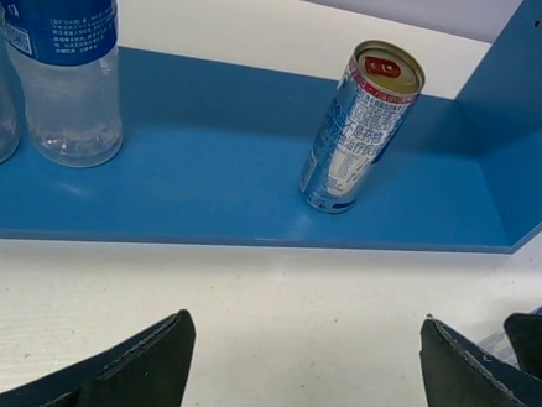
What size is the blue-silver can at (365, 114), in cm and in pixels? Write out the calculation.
Physical size ~ 13.8 cm
Edges: (319, 208), (398, 49)
Apparent size = sqrt((398 - 319)**2 + (208 - 49)**2) = 178 px
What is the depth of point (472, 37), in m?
0.660
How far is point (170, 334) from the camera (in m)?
0.130
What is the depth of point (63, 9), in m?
0.251
